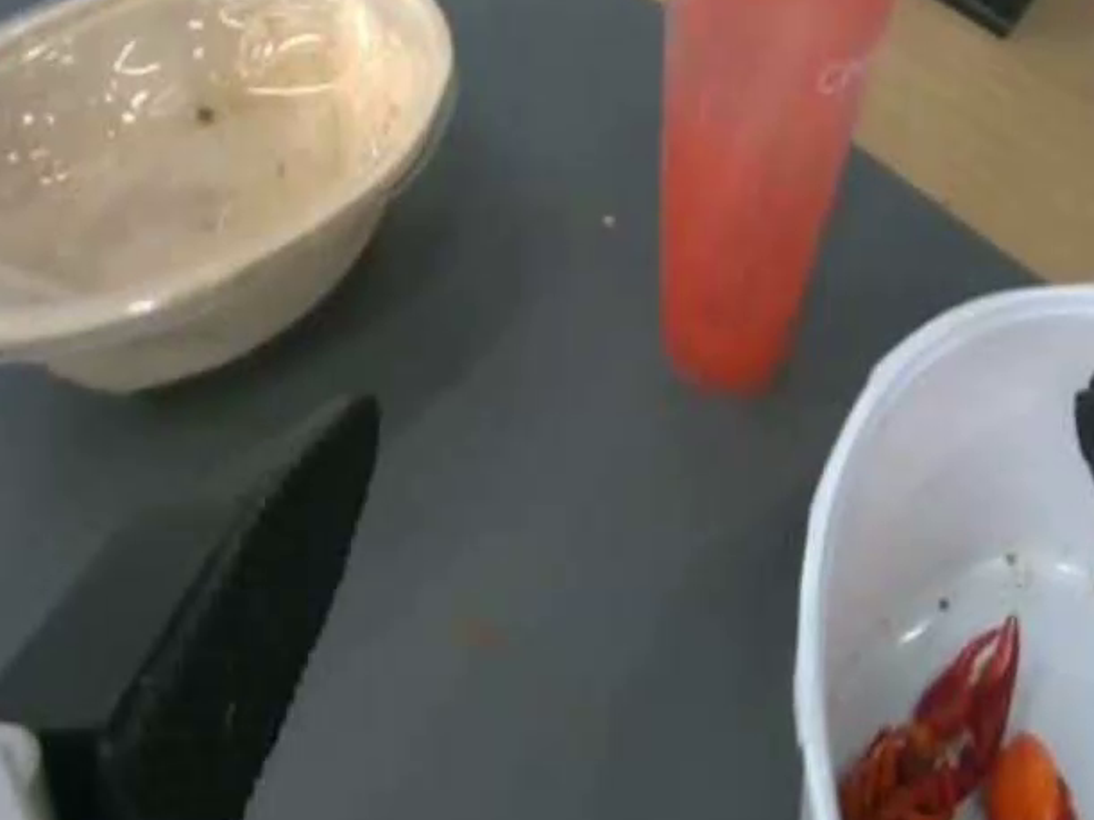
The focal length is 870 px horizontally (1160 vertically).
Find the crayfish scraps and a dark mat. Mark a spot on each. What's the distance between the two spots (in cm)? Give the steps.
Crayfish scraps: at (939, 763), depth ≈ 27.2 cm
Dark mat: at (511, 675), depth ≈ 29.3 cm
Difference in the image plane ≈ 13.9 cm
Depth difference = 29.3 - 27.2 = 2.1 cm
Straight-line distance = √(difference in the image plane² + depth difference²) = √(13.9² + 2.1²) = 14.1 cm
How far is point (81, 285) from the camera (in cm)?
32.8
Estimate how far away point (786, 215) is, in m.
0.303
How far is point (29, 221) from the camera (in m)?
0.330
